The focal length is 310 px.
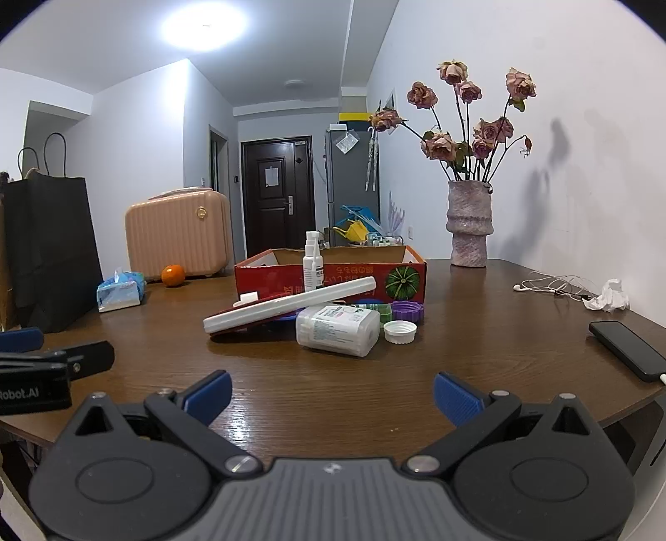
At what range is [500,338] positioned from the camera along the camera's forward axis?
1.170ft

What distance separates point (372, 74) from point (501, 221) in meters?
2.970

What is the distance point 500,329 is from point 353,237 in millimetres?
2665

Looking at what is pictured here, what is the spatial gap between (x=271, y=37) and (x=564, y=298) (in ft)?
10.724

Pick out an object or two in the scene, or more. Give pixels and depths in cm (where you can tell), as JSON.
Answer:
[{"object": "purple lid", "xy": [407, 310], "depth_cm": 41.3}, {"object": "black phone", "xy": [627, 350]}, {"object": "red cardboard box", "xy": [412, 273], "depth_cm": 48.8}, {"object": "white cap", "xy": [400, 332], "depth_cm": 36.5}, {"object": "clear cotton-swab container", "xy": [337, 331]}, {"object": "white spray bottle", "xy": [316, 263], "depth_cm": 43.2}]

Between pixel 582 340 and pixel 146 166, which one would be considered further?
pixel 146 166

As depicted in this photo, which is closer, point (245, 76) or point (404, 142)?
point (404, 142)

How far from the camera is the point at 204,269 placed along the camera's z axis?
77.7cm

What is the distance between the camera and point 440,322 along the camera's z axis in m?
0.424

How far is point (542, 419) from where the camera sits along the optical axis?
65 millimetres

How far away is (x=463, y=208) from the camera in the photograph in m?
0.747

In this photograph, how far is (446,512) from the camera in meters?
0.040

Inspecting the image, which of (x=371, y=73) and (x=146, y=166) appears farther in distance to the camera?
(x=371, y=73)

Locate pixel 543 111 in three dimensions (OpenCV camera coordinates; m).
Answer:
(0.563, -0.510, 0.575)

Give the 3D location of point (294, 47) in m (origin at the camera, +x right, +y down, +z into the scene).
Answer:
(-0.428, -2.662, 2.428)

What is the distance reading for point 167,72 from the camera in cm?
223.0

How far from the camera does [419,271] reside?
486 mm

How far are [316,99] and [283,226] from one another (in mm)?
2162
